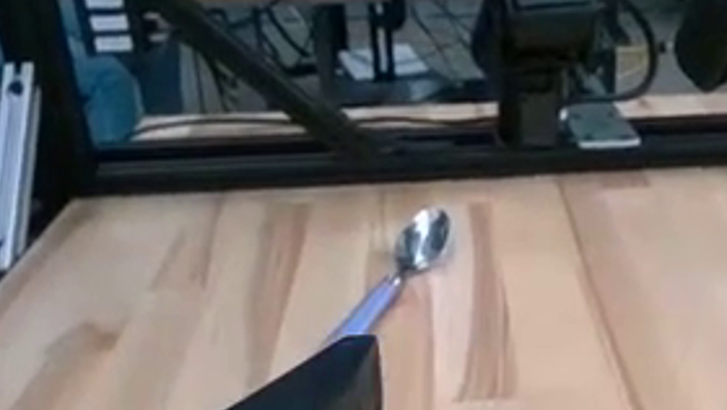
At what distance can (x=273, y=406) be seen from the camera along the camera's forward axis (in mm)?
86

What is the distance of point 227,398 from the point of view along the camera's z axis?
44.6cm

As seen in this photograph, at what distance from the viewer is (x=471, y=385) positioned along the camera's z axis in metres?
0.432

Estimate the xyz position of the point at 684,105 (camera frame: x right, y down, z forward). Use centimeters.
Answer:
(30.5, -9.6, 77.3)

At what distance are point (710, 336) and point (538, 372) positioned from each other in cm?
10.2

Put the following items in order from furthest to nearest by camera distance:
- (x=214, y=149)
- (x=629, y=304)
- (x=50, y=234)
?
(x=214, y=149)
(x=50, y=234)
(x=629, y=304)

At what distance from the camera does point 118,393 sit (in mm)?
461

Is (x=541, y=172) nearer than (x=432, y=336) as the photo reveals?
No

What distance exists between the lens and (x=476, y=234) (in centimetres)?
58.6

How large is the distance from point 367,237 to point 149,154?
0.227 metres

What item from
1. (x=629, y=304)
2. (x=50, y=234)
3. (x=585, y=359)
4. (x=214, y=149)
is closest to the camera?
(x=585, y=359)

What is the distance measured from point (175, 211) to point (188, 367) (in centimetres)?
20.7

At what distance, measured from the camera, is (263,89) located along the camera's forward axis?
2.158 feet

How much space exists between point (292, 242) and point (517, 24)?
22.1 centimetres

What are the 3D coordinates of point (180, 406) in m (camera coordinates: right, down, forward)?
(-0.089, 0.101, 0.446)

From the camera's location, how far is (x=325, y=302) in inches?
20.56

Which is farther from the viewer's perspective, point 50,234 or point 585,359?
point 50,234

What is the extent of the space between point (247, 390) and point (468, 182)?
282 mm

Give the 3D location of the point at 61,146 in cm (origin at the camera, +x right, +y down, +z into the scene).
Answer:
(-21.8, -4.2, 68.3)

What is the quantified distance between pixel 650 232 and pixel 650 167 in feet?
0.384

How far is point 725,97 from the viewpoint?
782 millimetres

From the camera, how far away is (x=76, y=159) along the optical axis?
27.12 inches
